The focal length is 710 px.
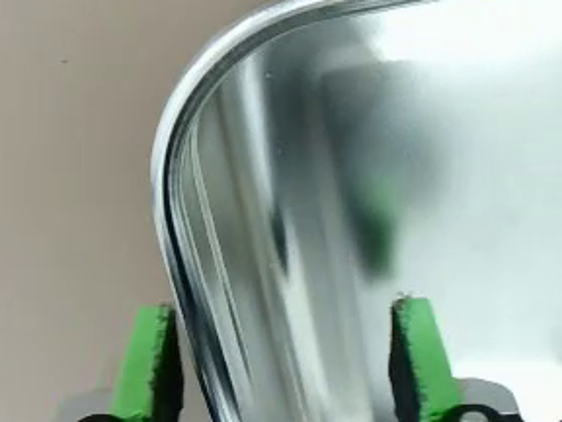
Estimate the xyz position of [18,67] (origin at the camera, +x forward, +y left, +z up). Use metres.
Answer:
(0.146, 0.058, 0.031)

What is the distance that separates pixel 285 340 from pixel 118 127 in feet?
0.228

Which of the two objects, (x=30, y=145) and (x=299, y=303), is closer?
(x=30, y=145)

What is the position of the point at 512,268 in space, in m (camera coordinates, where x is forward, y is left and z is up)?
(0.175, -0.059, -0.015)

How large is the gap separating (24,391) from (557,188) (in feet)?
0.512

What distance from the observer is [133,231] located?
16.7 centimetres

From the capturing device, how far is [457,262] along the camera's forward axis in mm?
174

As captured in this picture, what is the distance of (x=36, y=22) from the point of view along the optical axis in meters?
0.142

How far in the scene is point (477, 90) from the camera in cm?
15.2

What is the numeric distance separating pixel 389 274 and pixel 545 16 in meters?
0.073

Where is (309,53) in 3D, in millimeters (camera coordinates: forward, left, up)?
(146, -6, 33)

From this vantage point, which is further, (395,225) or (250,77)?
(395,225)

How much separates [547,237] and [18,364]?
147mm

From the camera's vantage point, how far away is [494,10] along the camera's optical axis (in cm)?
14.3

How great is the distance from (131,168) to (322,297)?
57 mm

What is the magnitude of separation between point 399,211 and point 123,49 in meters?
0.073

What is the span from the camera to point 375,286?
177mm

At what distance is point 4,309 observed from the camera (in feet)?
0.585

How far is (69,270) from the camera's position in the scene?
0.173 meters

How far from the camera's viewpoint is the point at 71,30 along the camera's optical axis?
143 mm
